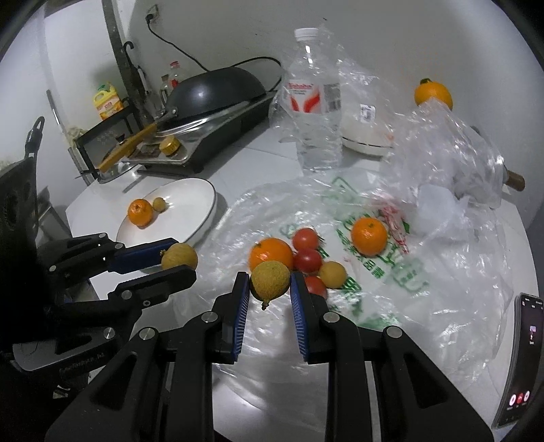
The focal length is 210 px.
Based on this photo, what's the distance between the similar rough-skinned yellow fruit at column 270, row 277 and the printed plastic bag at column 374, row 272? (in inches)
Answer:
About 5.3 in apart.
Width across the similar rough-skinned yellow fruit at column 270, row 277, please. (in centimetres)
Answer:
Something like 2.5 cm.
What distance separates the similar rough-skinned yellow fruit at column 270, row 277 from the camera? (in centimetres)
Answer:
11.4 cm from the camera.
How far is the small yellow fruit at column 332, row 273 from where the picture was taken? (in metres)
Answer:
About 0.179 m.
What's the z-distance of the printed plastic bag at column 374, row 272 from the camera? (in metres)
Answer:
Somewhere near 0.191 m.
